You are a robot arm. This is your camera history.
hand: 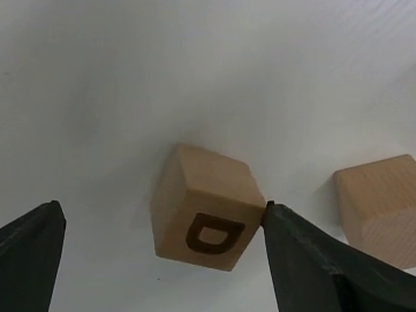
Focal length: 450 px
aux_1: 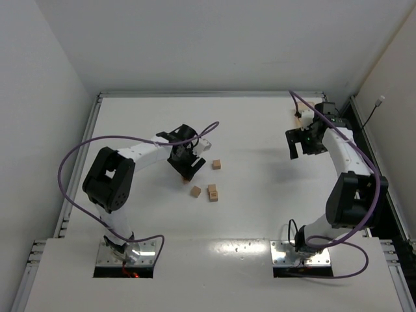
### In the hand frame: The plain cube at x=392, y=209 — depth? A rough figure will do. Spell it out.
Six inches.

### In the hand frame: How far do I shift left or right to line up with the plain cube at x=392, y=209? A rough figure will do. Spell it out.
Right: three inches.

